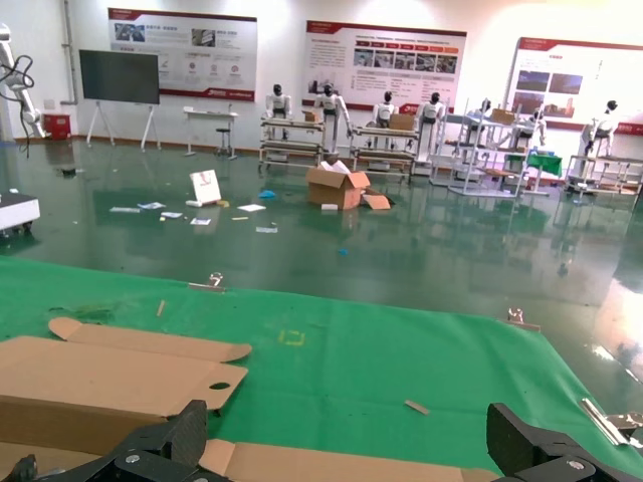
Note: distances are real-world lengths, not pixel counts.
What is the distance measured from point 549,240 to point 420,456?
3313mm

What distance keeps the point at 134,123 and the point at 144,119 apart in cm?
16.8

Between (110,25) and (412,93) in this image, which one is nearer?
(412,93)

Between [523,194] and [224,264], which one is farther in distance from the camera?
[523,194]

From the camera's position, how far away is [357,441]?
0.436m

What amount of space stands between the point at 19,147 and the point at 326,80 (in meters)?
4.169

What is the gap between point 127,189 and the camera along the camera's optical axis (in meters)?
4.001

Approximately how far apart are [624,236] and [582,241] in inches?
23.06

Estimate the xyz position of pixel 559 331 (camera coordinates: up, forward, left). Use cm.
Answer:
(-43.2, 190.8, -115.1)

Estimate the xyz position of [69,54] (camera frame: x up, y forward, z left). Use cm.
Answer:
(257.8, 530.5, 346.1)

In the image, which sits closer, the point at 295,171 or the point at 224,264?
the point at 224,264

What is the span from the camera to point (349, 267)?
258.8 centimetres

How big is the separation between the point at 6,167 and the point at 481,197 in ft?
17.265

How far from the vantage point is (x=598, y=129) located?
417.0cm

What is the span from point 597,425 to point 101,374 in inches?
23.79

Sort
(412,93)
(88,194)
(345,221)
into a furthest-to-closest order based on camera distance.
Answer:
(412,93), (88,194), (345,221)

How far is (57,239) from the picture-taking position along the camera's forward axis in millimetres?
2758

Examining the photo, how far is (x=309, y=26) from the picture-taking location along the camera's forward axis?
4494 mm

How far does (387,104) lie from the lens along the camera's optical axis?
4.554 meters

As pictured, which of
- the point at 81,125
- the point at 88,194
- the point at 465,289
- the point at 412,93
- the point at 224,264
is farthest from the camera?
the point at 81,125

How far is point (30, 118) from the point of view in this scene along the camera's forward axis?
8.176ft

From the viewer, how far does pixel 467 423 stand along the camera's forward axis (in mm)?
476

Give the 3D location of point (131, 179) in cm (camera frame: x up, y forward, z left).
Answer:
(71.7, 435.8, 214.3)
